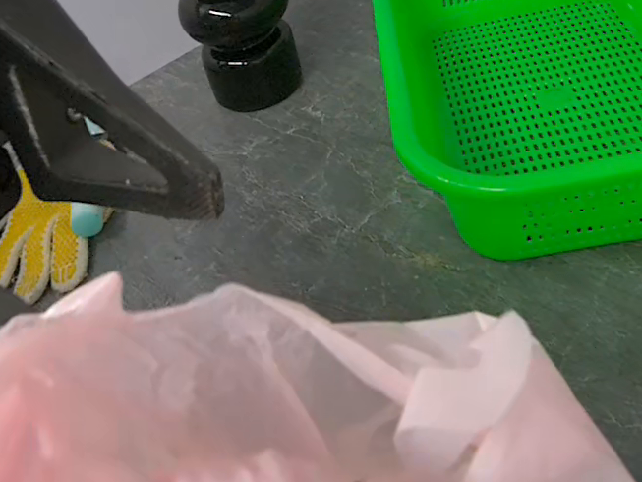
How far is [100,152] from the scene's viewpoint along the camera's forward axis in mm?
165

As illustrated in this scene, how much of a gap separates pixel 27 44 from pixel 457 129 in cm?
43.4

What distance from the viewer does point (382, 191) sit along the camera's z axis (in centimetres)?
51.6

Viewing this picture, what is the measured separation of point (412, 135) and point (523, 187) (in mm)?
74

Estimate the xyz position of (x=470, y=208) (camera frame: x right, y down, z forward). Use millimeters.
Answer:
(89, -20, 397)

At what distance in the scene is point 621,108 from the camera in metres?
0.51

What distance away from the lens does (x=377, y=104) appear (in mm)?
592

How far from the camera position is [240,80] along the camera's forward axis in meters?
0.60

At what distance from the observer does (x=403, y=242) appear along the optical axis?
0.48 meters

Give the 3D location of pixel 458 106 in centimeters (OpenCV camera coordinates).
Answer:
(11.7, -10.9, 55.8)

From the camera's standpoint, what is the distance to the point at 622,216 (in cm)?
40.0

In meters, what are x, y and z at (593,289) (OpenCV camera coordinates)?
(0.168, 0.026, 0.416)

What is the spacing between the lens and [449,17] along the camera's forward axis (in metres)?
0.64

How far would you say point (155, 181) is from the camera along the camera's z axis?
0.16 m
